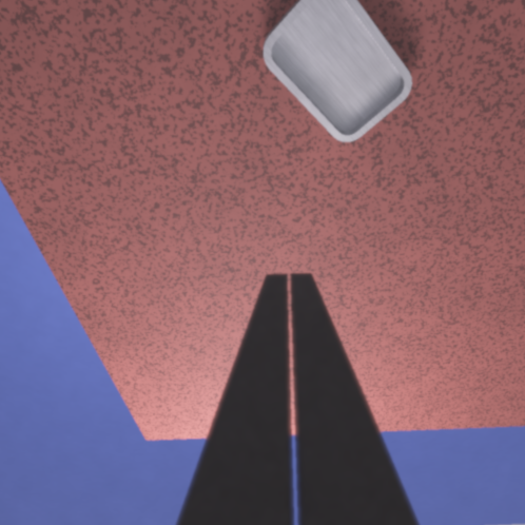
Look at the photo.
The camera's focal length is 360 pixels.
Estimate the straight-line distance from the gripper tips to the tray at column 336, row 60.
Estimated at 197 millimetres.
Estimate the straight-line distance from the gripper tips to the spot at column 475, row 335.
Estimated at 423 millimetres.
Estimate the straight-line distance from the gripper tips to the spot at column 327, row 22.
Estimated at 197 millimetres.
